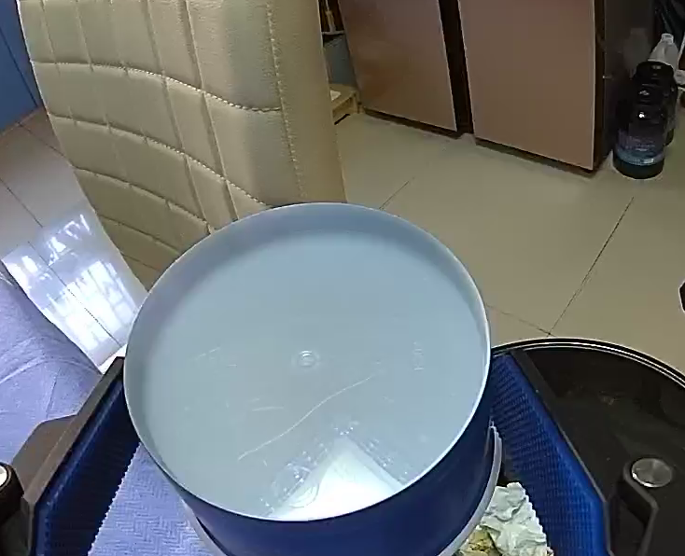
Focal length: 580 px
Please tell me the depth of the surface at column 93, row 445 as seen from the camera. Reply in plain English. Answer: The depth is 3.5 inches.
How far is the surface at column 499, row 413 from me, looking through this camera? Reply in plain English. Answer: Close to 4.3 inches.
Would the surface at column 66, row 359 be farther from the viewpoint than the surface at column 56, row 431? Return a boolean. Answer: true
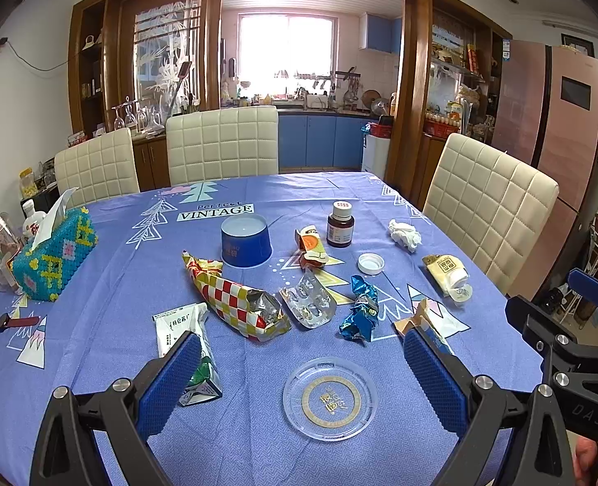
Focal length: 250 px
Please tell me the depth of the surface at column 178, row 298 as seen from the camera. Reply in plain English. Answer: The depth is 12.4 inches.
How far is the surface at column 225, row 244 from me, looking through this camera? Reply in plain English. Answer: Close to 14.4 inches.
Would the surface at column 312, row 130 be farther from the viewpoint than the surface at column 482, row 209? Return a boolean. Answer: true
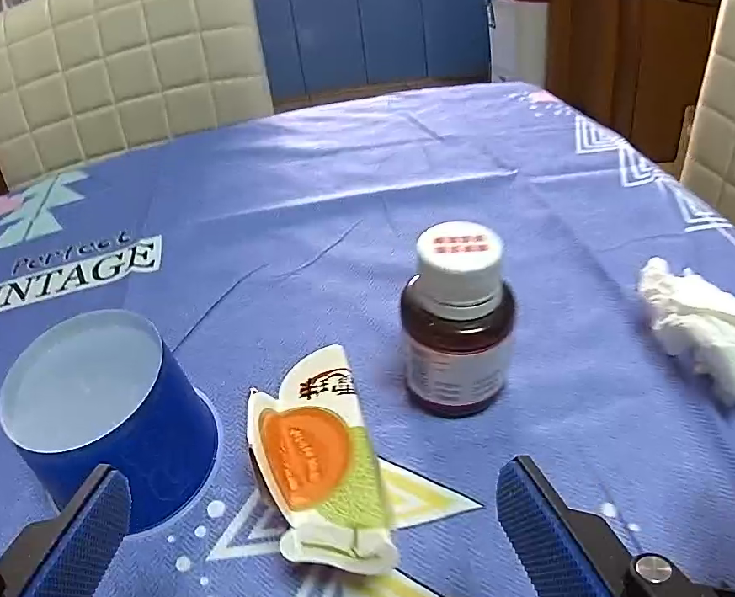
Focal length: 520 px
Please tell me the depth of the surface at column 366, row 186 as seen from the camera. Reply in plain English. Answer: The depth is 13.9 inches.
How far is the surface at column 460, row 183 from me, looking through this camera? Reply in plain English. Answer: Close to 13.7 inches.
Would the surface at column 704, row 381 be farther from the viewpoint than the surface at column 657, row 487? Return a boolean. Answer: true
